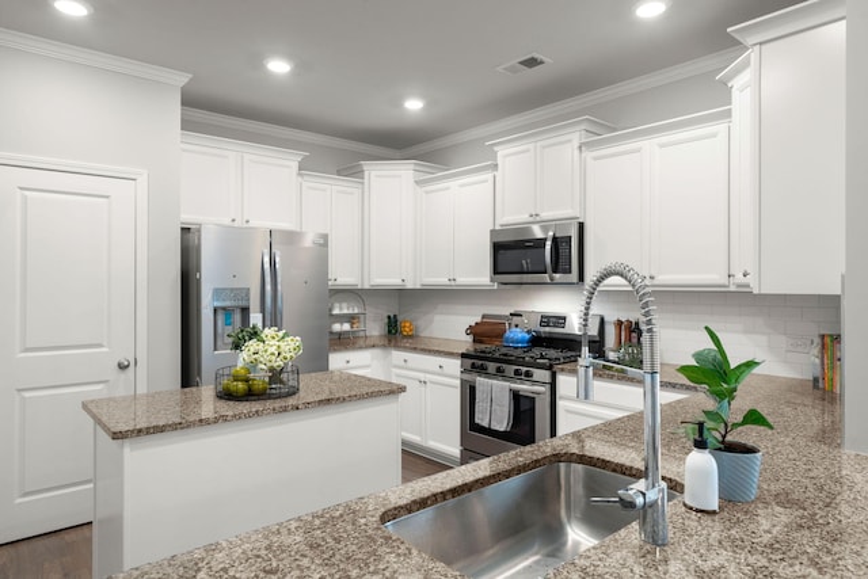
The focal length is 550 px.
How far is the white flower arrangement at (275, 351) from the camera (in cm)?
230.7
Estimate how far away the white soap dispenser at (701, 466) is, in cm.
112.0
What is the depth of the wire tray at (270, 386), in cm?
232.6
